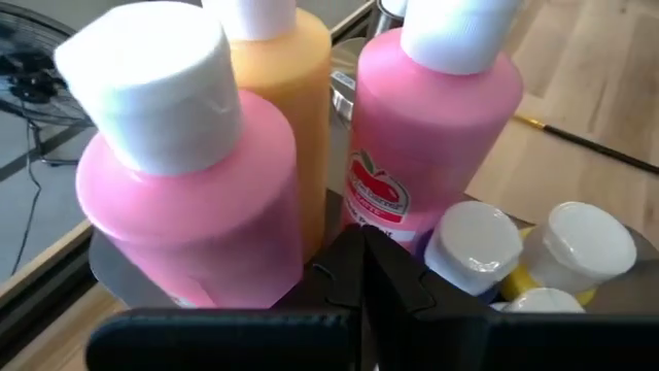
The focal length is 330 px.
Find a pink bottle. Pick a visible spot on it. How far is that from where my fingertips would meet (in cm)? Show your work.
Where the fingertips would meet: at (362, 246), depth ~ 11.0 cm
Pink bottle: at (440, 83), depth ~ 9.0 cm
Ahead = object depth - fingertip depth = 9.0 - 11.0 = -2.0 cm
Right of the fingertips ~ 1.9 cm
Down from the fingertips ~ -4.7 cm
Total distance = sqrt(ahead**2 + right**2 + down**2) = sqrt((-2.0)**2 + 1.9**2 + (-4.7)**2) = 5.4 cm
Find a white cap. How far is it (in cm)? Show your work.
Position in the image: (142, 62)
Edges: (100, 129), (227, 42)
Size in the image = sqrt((227 - 100)**2 + (129 - 42)**2) = 154 px
Physical size ~ 2.7 cm
Distance from the camera = focal length * physical size / size in the image = 330 * 2.7 / 154 = 5.8 cm
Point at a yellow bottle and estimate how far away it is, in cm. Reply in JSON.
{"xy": [280, 39], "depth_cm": 9.7}
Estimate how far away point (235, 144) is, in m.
0.073
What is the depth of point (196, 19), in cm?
6.1
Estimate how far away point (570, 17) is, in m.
0.386
